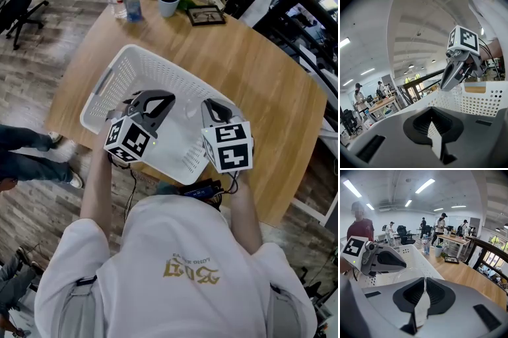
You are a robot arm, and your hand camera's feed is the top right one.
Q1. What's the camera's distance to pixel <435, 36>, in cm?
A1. 287.8 cm

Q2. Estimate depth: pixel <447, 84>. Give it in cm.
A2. 12.6 cm

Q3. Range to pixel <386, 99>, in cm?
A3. 145.9 cm

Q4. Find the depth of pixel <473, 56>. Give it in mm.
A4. 67 mm

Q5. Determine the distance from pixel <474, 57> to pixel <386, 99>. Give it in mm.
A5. 2044 mm

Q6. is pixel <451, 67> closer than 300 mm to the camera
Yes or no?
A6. yes

